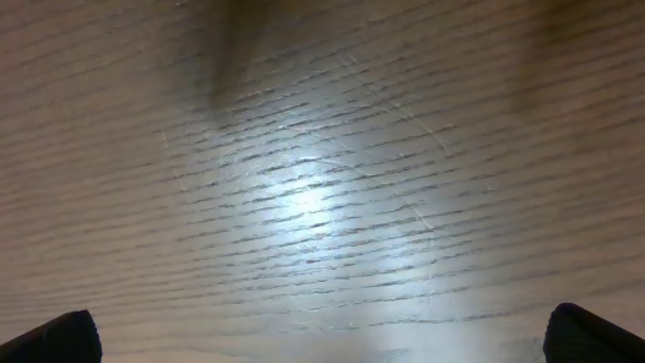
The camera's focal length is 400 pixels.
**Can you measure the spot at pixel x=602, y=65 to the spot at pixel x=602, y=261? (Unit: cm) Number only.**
7.3

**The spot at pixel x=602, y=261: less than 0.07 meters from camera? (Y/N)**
N.

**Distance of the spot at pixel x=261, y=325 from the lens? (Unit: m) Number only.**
0.184

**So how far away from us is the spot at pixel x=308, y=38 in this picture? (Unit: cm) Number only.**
11.9

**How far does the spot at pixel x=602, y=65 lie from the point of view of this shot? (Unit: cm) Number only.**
11.0

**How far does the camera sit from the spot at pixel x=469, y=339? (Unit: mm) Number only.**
169

